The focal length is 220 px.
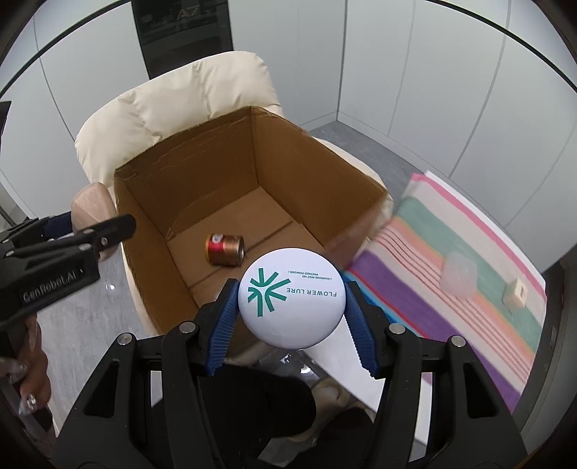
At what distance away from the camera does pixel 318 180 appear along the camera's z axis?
33.5cm

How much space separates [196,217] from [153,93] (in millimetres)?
320

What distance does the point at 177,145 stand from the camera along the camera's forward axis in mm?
330

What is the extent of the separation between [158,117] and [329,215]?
1.432ft

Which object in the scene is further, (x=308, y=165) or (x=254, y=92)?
(x=254, y=92)

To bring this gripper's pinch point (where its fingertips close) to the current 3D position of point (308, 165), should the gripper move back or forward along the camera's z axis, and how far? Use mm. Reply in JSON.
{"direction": "forward", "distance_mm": 206}

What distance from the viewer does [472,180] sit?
903 millimetres

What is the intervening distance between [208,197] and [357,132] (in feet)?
4.258

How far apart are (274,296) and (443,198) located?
21.24 inches

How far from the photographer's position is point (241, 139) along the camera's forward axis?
0.409 m

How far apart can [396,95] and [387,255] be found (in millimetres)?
1115

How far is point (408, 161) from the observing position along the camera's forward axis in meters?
1.224

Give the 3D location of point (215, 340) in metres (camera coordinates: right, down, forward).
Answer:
(-0.028, 0.042, 0.072)

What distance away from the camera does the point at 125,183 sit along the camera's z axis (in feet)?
0.966

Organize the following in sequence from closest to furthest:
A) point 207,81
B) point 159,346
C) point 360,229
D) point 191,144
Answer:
1. point 159,346
2. point 360,229
3. point 191,144
4. point 207,81

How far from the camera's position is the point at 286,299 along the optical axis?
0.351 feet

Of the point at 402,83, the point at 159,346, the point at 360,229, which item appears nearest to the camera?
the point at 159,346

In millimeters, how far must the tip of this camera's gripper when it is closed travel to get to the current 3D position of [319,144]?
224

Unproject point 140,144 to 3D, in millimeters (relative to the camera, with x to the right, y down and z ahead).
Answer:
(-333, -187, 390)

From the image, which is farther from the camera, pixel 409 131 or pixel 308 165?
pixel 409 131

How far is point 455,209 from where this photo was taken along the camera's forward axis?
0.443 meters

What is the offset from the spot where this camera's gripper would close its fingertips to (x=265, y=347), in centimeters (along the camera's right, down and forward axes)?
(-4.5, 17.7, 22.8)

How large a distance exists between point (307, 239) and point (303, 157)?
0.177m

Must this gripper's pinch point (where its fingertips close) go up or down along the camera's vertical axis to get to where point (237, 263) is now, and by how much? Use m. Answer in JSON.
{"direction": "down", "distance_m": 0.027}

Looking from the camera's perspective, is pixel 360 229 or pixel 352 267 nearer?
pixel 360 229

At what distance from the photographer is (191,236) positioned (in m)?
0.456

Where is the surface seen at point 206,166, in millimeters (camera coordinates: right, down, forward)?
(-164, -121, 405)
